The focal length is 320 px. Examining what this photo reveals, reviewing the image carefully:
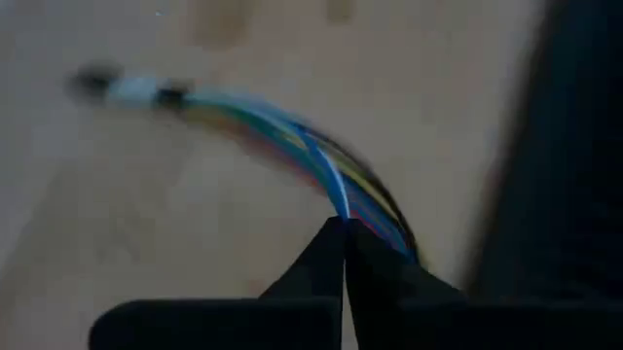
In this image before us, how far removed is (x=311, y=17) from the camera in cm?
15.9

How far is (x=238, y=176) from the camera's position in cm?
14.7

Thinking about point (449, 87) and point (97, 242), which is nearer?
point (97, 242)

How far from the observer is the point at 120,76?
5.39 inches

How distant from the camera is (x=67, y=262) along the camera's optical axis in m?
0.13

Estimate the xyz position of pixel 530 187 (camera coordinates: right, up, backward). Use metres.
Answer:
(0.125, -0.006, -0.183)

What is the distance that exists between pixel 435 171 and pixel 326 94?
7.2 centimetres

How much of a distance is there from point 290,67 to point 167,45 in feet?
0.18

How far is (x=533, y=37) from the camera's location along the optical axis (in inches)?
7.46

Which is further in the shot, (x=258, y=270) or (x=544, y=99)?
(x=544, y=99)

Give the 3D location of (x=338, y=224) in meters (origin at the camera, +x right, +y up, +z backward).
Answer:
(0.007, -0.015, -0.097)

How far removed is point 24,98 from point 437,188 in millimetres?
194

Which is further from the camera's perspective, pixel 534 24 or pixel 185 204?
pixel 534 24

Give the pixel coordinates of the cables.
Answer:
(321, 155)

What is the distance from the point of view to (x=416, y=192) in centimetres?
16.8

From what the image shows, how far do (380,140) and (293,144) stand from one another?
4.6cm

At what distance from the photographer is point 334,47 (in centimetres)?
16.1

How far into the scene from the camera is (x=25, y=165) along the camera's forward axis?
0.13 meters
